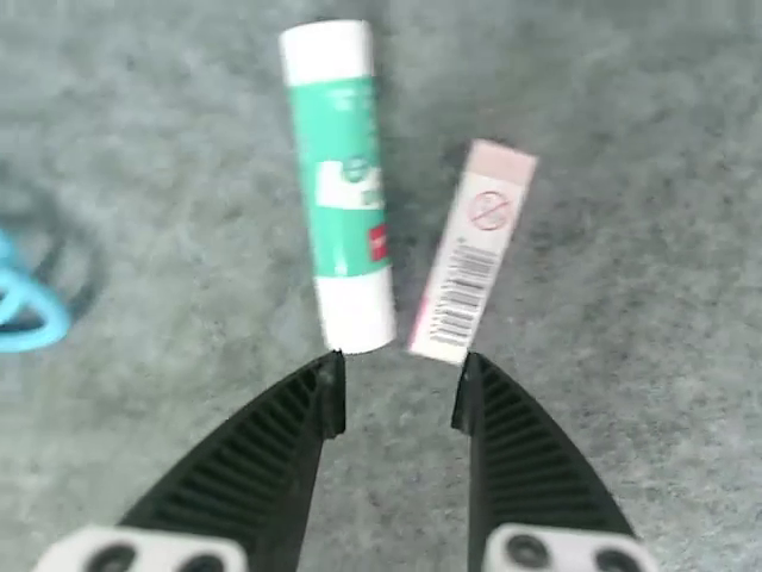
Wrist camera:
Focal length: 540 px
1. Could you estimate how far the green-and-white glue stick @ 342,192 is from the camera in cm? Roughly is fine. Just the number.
14
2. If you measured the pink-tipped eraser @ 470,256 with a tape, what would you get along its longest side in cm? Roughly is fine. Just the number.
6
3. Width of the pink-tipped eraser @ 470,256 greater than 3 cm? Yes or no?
no
